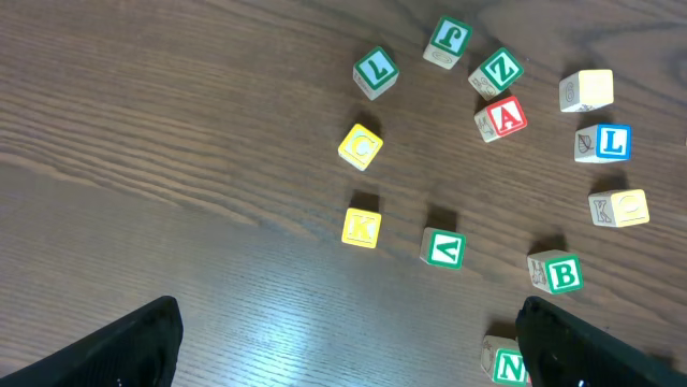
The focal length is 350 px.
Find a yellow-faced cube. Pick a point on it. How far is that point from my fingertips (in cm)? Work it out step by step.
Where the fingertips would meet: at (342, 317), depth ≈ 9.5 cm
Yellow-faced cube: at (361, 145), depth ≈ 30.4 cm
Forward = object depth - fingertip depth = 30.4 - 9.5 = 20.9 cm
Right of the fingertips ≈ 1.4 cm
Down from the fingertips ≈ -7.6 cm
Straight-line distance = √(forward² + right² + down²) = √(20.9² + 1.4² + (-7.6)²) = 22.3 cm
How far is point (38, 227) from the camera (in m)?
0.332
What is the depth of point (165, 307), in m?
0.091
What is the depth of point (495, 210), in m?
0.334
